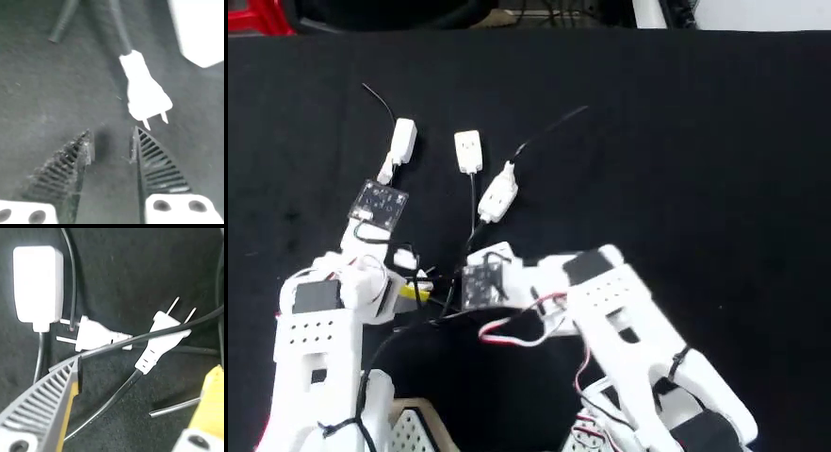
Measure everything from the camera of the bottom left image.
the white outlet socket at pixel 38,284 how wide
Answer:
33 mm
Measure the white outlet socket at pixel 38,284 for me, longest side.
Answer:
57 mm
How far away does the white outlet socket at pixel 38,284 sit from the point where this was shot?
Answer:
148 mm
